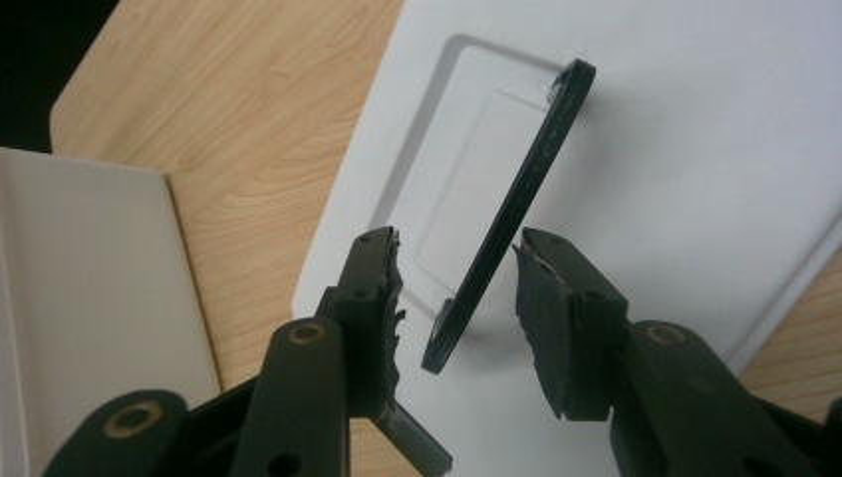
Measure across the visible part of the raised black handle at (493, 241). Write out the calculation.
Real size ~ 10.3 cm
Opposite edges: (430, 369), (583, 61)
Size in pixels = sqrt((583 - 430)**2 + (369 - 61)**2) = 344 px
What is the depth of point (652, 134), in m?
0.143
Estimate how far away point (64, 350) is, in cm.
25.9
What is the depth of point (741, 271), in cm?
13.1
